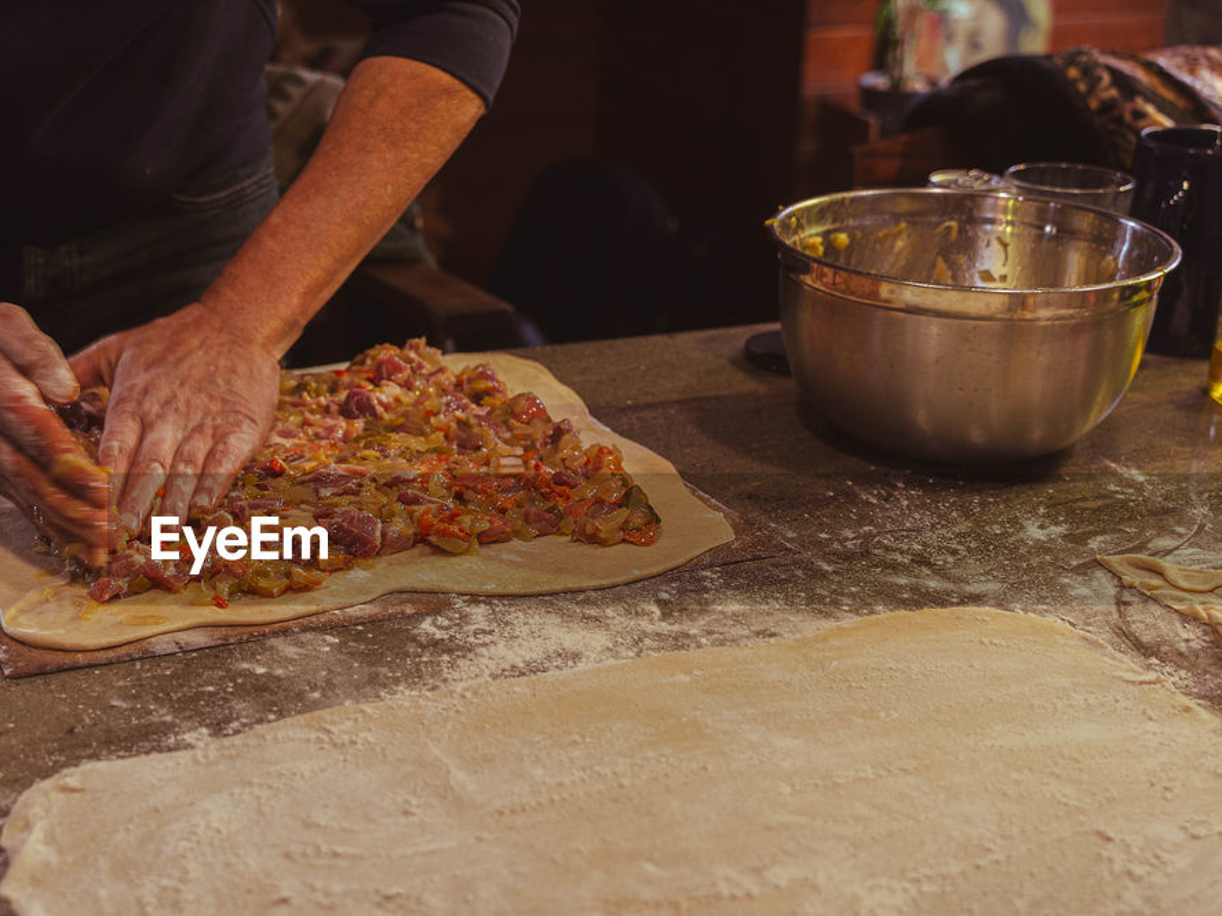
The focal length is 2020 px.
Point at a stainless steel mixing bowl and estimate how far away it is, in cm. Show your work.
Location: (965, 317)
Endpoints: (781, 306), (1148, 324)
Apparent span = √((1148 − 781)² + (324 − 306)²) = 367 px
True span ≈ 25.0 cm
Distance = focal length × true span / apparent span = 2020 × 25.0 / 367 = 137.6 cm
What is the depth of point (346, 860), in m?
1.019
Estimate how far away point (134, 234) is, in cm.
161.0
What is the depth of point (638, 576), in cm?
126.9
